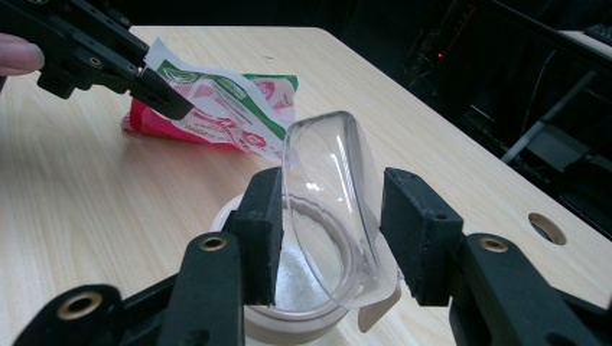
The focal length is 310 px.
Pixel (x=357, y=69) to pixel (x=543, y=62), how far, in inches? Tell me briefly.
Roughly 59.0 inches in a straight line.

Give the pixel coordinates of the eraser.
I can't spot any eraser.

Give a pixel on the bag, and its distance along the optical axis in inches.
(x=230, y=108), 9.3 inches

